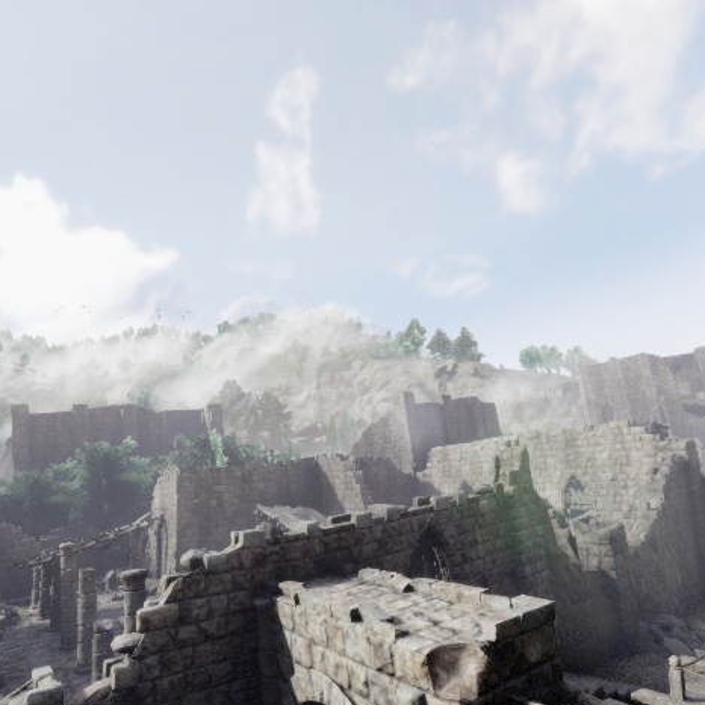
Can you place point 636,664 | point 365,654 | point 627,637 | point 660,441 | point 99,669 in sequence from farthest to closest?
1. point 660,441
2. point 627,637
3. point 636,664
4. point 99,669
5. point 365,654

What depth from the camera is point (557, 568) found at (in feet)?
53.9

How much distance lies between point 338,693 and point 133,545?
19843 mm

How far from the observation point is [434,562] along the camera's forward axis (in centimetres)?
1355

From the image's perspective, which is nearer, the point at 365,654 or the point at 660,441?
the point at 365,654

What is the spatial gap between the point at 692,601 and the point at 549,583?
38.8 feet

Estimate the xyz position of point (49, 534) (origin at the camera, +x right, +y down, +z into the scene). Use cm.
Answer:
(-2800, 1715, 4248)

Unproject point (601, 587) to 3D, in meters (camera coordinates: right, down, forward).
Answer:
(9.29, 8.97, 17.77)

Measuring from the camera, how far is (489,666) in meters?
5.83

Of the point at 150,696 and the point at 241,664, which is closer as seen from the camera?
the point at 150,696

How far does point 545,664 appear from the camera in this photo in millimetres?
6365

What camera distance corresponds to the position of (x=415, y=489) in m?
39.3

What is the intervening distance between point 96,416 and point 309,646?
45.7 meters

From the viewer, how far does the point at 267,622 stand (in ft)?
30.5

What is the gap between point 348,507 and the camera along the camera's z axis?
3109cm

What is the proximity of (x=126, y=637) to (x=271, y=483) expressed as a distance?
78.6 ft

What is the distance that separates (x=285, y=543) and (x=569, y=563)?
38.4 ft

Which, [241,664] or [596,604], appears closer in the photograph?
[241,664]

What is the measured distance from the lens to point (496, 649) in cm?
595

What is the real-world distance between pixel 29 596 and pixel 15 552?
3.58 m

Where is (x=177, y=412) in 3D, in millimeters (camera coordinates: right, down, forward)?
(-21951, 8016, 59451)

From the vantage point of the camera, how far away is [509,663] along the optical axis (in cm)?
601

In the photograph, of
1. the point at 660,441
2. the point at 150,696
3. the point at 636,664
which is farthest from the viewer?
the point at 660,441
